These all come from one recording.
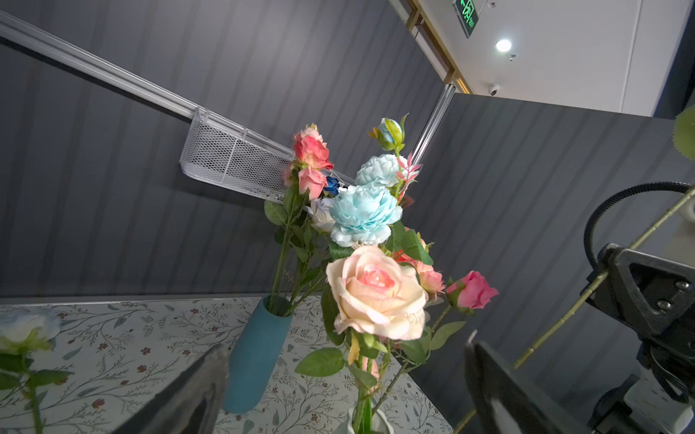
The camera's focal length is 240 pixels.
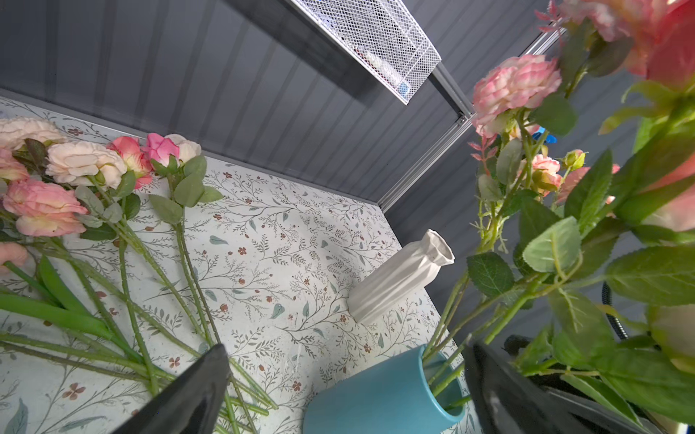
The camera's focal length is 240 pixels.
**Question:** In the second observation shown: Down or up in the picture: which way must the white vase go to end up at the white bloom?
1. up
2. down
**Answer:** 1. up

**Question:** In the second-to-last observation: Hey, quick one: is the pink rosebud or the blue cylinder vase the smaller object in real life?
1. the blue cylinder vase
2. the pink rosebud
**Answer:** 2. the pink rosebud

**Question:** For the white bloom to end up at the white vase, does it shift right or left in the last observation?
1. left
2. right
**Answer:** 2. right

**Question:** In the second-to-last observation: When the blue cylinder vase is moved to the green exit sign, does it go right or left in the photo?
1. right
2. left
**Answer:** 1. right

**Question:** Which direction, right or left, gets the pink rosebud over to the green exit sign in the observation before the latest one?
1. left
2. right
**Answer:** 2. right

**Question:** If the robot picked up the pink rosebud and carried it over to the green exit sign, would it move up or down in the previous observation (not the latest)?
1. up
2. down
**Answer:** 1. up

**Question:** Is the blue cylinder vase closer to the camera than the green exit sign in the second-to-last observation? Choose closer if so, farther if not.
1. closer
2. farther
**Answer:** 1. closer

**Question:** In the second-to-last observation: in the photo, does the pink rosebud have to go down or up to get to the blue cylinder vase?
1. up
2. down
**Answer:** 2. down

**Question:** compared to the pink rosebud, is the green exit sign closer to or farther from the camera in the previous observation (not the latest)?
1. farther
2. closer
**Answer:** 1. farther

